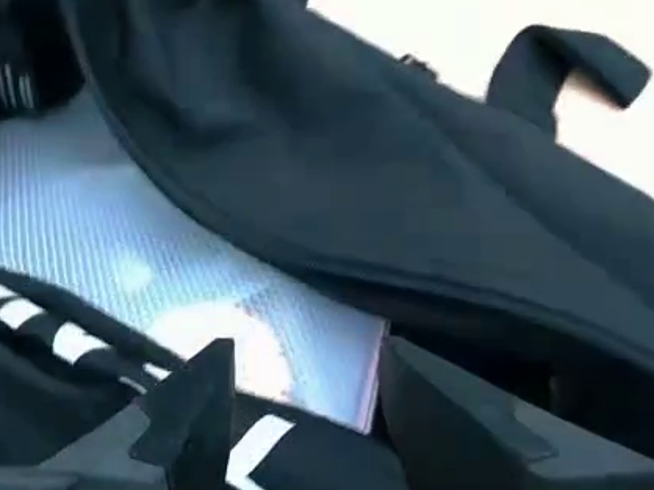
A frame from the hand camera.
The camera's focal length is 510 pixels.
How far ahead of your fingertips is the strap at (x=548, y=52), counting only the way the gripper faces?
12.4 inches
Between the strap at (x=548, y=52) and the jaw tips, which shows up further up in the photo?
the strap at (x=548, y=52)
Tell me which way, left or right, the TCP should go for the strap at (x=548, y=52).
right
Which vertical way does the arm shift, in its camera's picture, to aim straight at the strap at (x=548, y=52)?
up
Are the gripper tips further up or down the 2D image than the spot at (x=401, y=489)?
up
